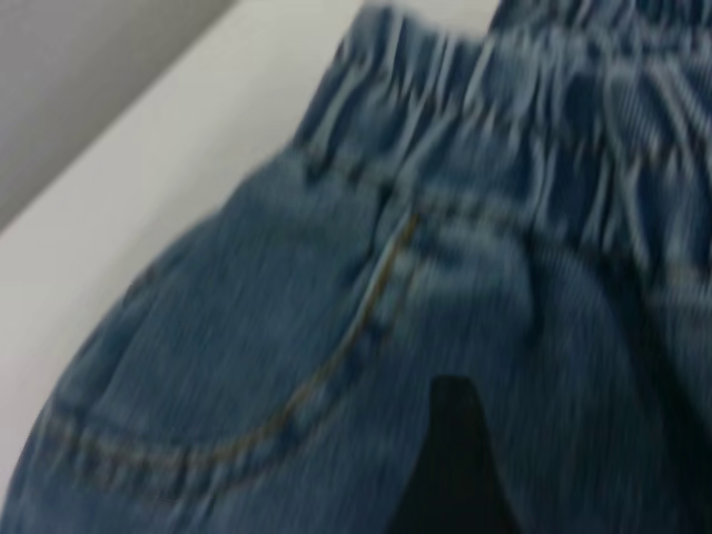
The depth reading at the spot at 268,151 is 25 centimeters.
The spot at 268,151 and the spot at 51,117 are 9 centimeters apart.
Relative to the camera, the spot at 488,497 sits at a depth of 9 centimeters.
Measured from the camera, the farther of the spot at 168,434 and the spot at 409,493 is the spot at 168,434.
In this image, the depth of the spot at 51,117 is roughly 27 centimeters.
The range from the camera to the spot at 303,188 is 24 centimeters.
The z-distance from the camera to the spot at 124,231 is 24 centimeters.
